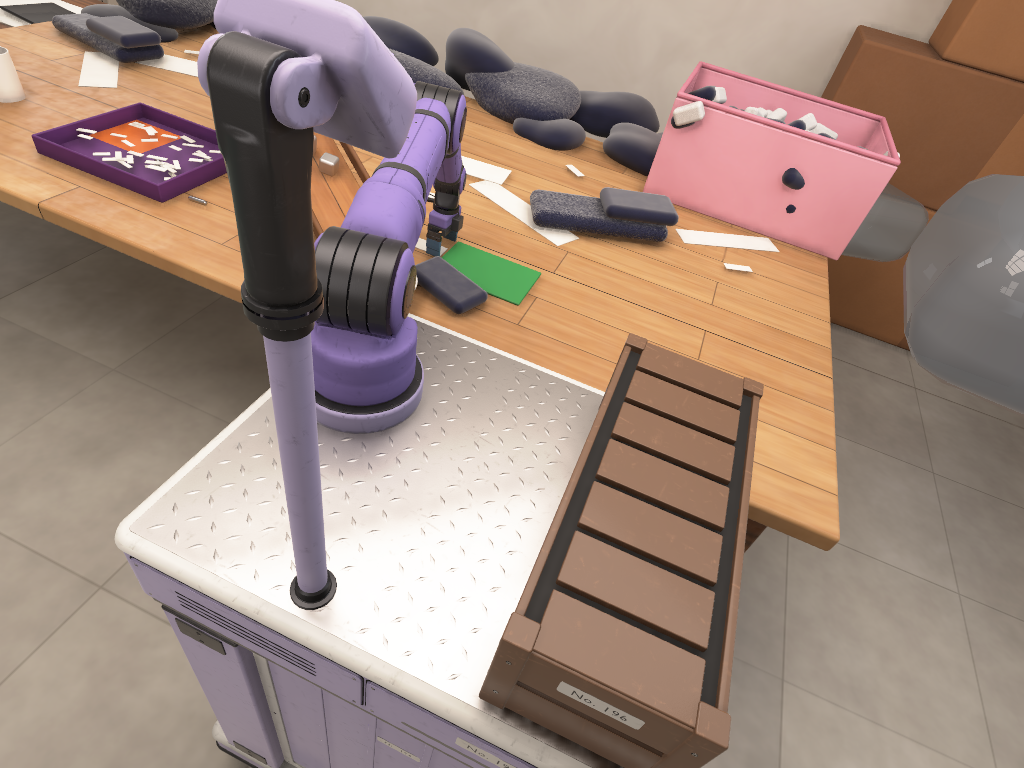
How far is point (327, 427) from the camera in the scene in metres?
0.846

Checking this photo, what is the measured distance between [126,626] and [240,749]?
554 mm

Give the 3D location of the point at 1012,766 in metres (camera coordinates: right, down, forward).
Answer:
(1.396, 1.067, 1.635)

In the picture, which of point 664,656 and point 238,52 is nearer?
point 238,52

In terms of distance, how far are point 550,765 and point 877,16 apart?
11.231 ft

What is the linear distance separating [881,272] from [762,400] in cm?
206.1

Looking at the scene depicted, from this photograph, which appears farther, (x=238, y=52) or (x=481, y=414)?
(x=481, y=414)

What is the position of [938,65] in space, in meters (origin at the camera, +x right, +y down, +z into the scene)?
(1.743, -1.302, 2.396)

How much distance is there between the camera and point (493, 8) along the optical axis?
3313mm

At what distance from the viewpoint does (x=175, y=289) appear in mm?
2427

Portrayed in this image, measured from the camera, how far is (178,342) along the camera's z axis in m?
2.216

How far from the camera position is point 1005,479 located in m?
2.516

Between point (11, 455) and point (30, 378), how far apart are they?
0.338 meters

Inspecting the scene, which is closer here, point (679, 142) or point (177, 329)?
point (679, 142)

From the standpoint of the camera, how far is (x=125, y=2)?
233.2cm

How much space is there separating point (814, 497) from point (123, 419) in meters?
2.034

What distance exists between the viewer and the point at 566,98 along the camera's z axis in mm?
2410

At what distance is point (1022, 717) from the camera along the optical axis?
68.72 inches

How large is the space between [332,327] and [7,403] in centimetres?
178.3

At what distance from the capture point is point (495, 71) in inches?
97.10

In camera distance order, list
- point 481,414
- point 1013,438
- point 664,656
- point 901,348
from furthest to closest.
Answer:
point 901,348 → point 1013,438 → point 481,414 → point 664,656

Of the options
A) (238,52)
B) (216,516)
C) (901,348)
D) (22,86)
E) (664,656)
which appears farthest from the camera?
(901,348)

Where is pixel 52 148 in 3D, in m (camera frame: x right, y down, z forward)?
(-1.238, -0.634, 1.579)
